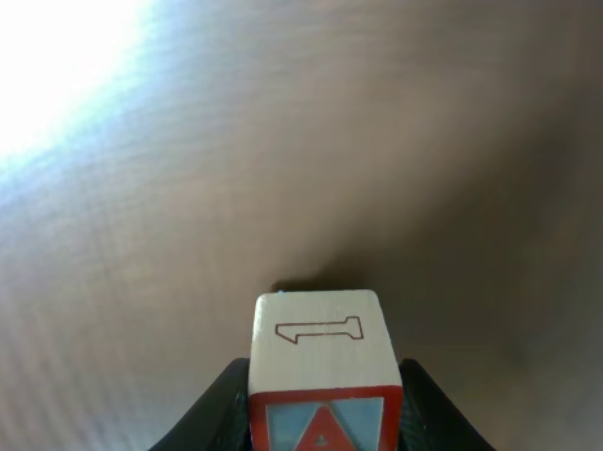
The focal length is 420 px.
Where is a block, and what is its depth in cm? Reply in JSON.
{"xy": [325, 381], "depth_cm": 8.0}
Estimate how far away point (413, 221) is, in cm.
10.5
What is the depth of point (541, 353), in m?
0.132
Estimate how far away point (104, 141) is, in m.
0.088
